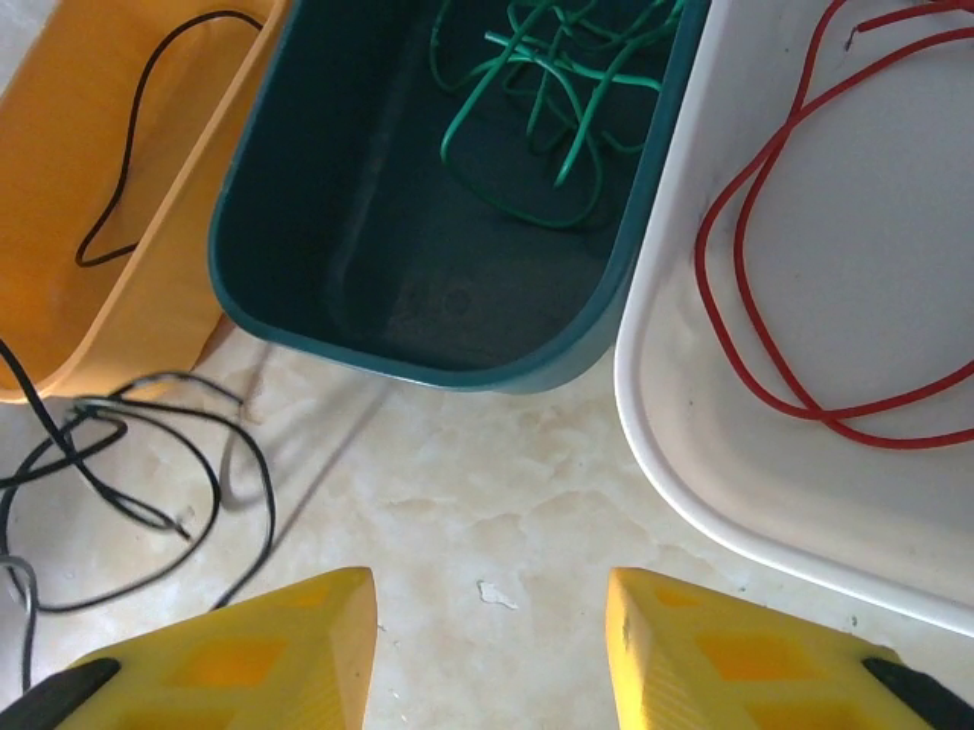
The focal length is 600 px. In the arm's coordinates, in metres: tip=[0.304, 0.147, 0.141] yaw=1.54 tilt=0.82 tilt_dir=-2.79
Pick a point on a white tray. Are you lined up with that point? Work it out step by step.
White tray: pixel (860, 242)
Spot straight below the gripper: (627, 570)
Gap right in the image ≈ 0.089 m
Gap up in the image ≈ 0.107 m
Image right, in the arm's axes = (cos(yaw), sin(yaw)) = (cos(1.54), sin(1.54)) = (0.031, 1.000)
Image up, in the arm's axes = (-sin(yaw), cos(yaw)) = (-1.000, 0.031)
Move = gap right · image right + gap up · image up = 0.089 · (0.031, 1.000) + 0.107 · (-1.000, 0.031) = (-0.104, 0.092) m
New position = tip + move = (0.304, 0.147) + (-0.104, 0.092) = (0.200, 0.239) m
Length of the move = √((-0.104)² + 0.092²) = 0.139 m
Lined up (within 0.02 m)? 0.139 ≥ 0.02, so no
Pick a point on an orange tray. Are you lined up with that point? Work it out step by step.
Orange tray: pixel (58, 311)
Spot straight below the gripper: (627, 570)
Gap right in the image ≈ -0.309 m
Gap up in the image ≈ 0.141 m
Image right, in the arm's axes = (cos(yaw), sin(yaw)) = (cos(1.54), sin(1.54)) = (0.031, 1.000)
Image up, in the arm's axes = (-sin(yaw), cos(yaw)) = (-1.000, 0.031)
Move = gap right · image right + gap up · image up = -0.309 · (0.031, 1.000) + 0.141 · (-1.000, 0.031) = (-0.151, -0.305) m
New position = tip + move = (0.304, 0.147) + (-0.151, -0.305) = (0.153, -0.158) m
Length of the move = √((-0.151)² + (-0.305)²) = 0.340 m
Lined up (within 0.02 m)? 0.340 ≥ 0.02, so no
